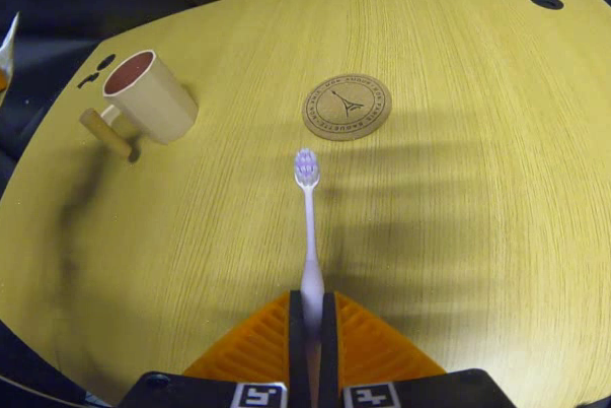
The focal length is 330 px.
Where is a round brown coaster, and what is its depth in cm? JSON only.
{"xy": [350, 100], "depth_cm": 33.3}
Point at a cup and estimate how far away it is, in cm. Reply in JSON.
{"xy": [147, 95], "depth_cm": 32.0}
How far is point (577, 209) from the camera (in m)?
0.20
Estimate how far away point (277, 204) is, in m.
0.29
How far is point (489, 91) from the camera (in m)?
0.29
